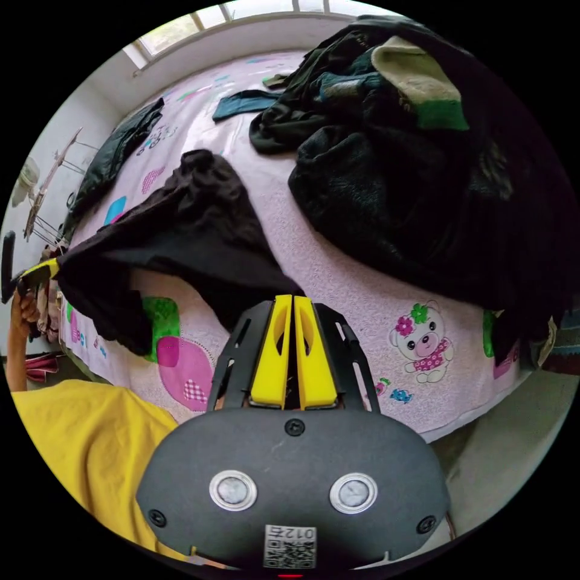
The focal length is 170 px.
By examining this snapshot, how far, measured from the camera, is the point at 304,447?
38 mm

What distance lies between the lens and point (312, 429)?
0.042 metres

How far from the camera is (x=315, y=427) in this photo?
0.141 feet
